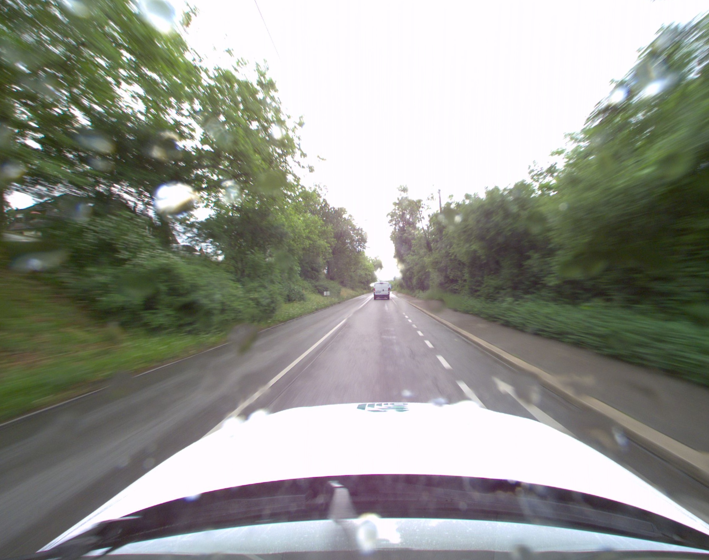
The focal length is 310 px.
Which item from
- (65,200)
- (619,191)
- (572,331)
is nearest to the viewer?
(619,191)

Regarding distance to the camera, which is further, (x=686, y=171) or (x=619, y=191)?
(x=619, y=191)

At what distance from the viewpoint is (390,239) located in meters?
50.7

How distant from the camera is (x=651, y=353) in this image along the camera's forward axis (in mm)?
4377

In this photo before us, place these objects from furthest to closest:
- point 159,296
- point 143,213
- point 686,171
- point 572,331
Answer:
1. point 143,213
2. point 159,296
3. point 572,331
4. point 686,171

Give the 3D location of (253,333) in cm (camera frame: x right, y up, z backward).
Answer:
(-395, -211, -1270)

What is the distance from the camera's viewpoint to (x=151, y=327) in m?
9.76

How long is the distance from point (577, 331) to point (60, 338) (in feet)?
37.3

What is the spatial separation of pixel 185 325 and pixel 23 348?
364 centimetres

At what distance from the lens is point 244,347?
31.7ft

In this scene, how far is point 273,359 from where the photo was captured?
7.37 meters

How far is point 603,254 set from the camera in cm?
705

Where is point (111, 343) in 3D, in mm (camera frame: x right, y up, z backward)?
(-6101, -1594, -8407)

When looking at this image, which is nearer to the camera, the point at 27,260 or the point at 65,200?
the point at 27,260

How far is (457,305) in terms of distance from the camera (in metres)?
16.1

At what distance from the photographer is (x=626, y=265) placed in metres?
6.15

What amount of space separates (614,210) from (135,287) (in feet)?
42.3

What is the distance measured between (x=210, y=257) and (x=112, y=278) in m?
5.53

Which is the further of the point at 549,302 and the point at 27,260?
the point at 27,260

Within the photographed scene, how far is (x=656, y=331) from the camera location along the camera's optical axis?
175 inches

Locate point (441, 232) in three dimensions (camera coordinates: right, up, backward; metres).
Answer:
(5.83, 3.09, -20.15)

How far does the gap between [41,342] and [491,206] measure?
1220 cm

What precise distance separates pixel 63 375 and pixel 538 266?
11.4 meters
